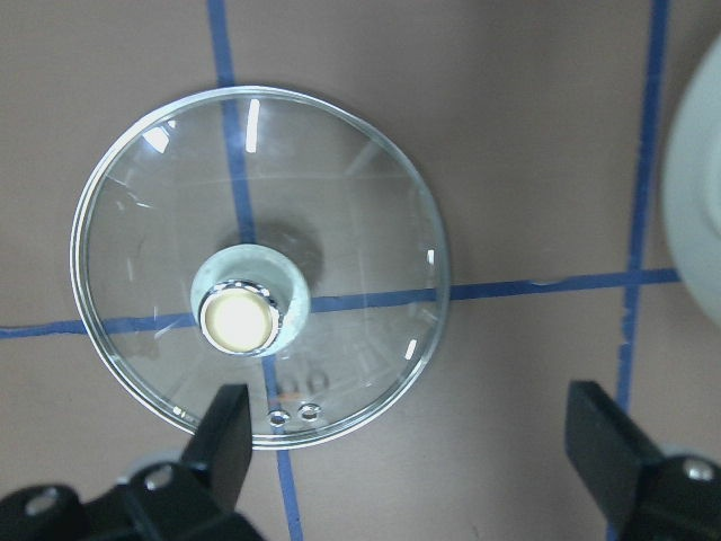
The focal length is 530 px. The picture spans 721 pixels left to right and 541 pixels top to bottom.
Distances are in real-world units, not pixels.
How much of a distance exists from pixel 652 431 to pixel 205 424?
35.4cm

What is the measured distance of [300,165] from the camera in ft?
1.03

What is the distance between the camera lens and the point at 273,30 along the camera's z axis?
0.960ft

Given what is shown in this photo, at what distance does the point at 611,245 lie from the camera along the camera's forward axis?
1.078 feet

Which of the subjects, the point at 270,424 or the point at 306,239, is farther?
the point at 270,424

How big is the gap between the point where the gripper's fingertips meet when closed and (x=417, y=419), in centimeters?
22.3

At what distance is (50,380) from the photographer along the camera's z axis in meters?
0.36

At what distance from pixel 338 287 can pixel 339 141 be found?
92mm

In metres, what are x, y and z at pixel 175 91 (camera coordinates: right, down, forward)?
(-0.112, -0.102, 0.304)

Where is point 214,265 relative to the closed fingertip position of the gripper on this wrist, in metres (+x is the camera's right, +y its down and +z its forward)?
(-0.099, -0.040, 0.140)

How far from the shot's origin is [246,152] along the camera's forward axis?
31.4 cm

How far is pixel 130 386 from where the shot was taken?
354 mm

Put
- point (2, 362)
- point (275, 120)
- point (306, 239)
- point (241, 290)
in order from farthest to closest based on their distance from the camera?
point (2, 362) > point (306, 239) > point (275, 120) > point (241, 290)

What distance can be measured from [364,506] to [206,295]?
216 mm

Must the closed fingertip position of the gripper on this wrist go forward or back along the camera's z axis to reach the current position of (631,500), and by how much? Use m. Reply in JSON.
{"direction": "back", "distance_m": 0.053}

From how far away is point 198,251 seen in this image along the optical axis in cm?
33.3

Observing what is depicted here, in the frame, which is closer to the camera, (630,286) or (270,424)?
(630,286)

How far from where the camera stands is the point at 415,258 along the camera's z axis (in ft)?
1.09

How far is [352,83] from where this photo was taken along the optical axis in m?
0.30

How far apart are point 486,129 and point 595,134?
0.210 ft

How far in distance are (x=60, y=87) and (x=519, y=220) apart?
0.28 meters

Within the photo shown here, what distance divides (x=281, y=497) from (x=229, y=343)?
0.17 meters

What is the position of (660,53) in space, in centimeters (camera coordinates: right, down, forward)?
(16.2, -12.0, 29.3)

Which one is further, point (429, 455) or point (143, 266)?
point (429, 455)

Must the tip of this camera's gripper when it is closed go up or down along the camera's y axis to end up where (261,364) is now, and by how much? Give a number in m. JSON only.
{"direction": "down", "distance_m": 0.026}

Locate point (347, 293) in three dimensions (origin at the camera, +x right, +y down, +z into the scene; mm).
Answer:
(-14, 16, 341)

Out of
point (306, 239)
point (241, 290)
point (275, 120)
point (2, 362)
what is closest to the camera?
point (241, 290)
